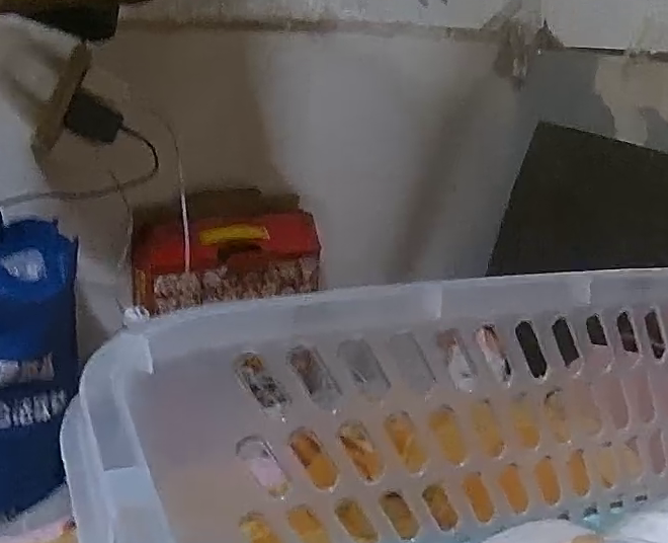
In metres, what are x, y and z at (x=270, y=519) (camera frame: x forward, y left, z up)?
(0.231, 0.019, -0.078)

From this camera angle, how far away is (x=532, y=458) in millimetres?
268

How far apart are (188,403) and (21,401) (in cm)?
63.2

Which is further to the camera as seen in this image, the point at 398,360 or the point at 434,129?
the point at 434,129

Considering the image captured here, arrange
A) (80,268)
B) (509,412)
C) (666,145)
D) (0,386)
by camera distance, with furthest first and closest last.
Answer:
(666,145)
(80,268)
(0,386)
(509,412)

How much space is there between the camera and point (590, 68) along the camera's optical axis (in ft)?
4.107

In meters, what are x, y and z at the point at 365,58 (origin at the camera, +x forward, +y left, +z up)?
(1.115, -0.059, 0.321)

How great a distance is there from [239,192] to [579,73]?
26.14 inches

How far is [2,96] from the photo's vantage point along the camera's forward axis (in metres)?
0.813

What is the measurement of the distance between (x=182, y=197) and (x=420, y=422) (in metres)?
0.783

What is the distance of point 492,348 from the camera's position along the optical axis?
0.251 m

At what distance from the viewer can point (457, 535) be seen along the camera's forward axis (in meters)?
0.258

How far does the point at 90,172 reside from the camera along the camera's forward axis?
2.955ft

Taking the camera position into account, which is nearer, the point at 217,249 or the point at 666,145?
the point at 217,249

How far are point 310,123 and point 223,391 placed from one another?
91.0cm

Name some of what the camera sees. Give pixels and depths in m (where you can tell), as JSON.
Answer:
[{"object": "red box", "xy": [227, 261], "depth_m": 1.004}, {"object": "clear plastic basket", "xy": [454, 302]}]

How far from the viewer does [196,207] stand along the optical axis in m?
1.009

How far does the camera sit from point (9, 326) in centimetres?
73.3
